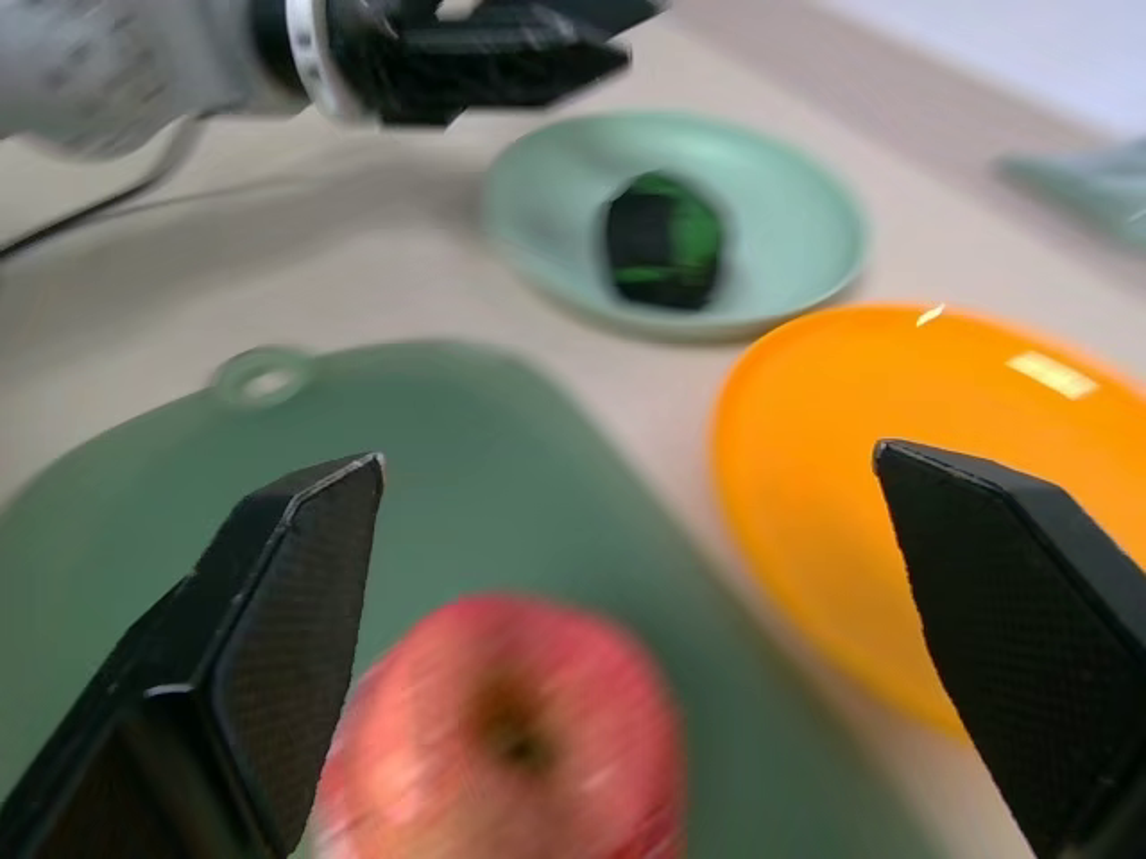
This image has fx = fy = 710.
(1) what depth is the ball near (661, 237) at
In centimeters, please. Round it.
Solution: The ball near (661, 237) sits about 31 centimeters away.
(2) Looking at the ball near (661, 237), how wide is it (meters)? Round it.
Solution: Close to 0.05 meters.
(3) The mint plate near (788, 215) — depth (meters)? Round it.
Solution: The mint plate near (788, 215) sits about 0.39 meters away.
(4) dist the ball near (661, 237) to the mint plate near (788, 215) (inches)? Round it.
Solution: Close to 5 inches.
